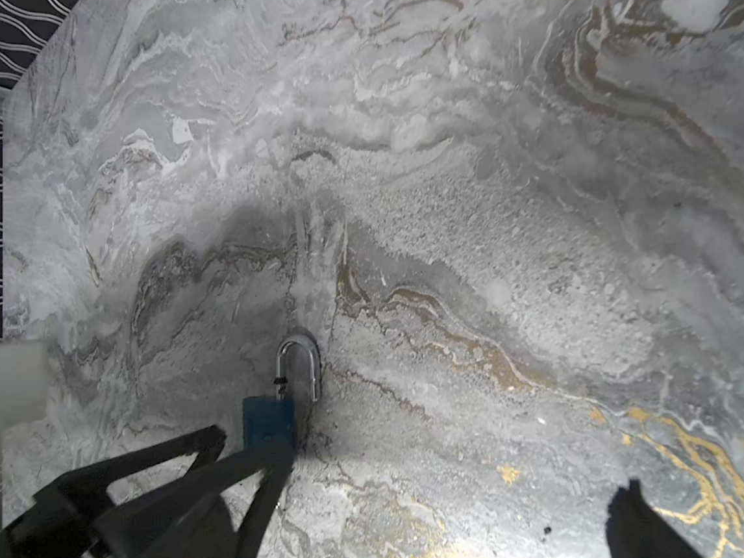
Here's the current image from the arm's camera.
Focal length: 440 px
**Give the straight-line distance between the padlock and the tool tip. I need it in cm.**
19.5

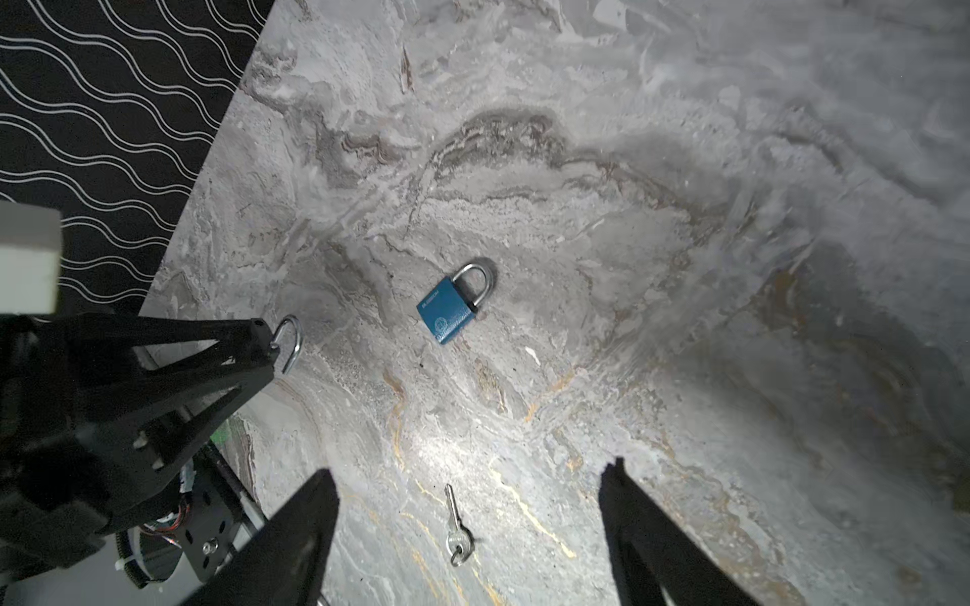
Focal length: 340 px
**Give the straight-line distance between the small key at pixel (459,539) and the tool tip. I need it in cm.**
17.4

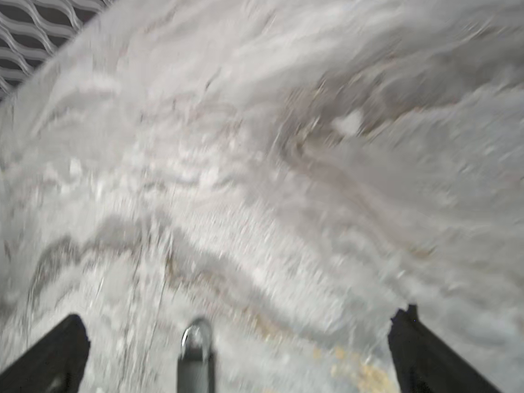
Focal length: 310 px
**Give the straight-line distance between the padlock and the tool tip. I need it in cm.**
18.9

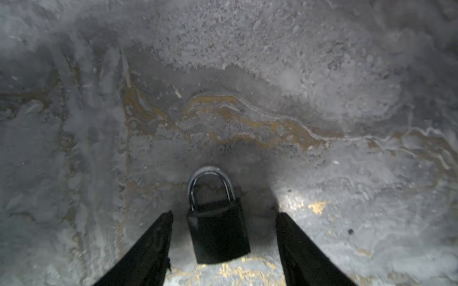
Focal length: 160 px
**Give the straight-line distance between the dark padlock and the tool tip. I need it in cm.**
1.0

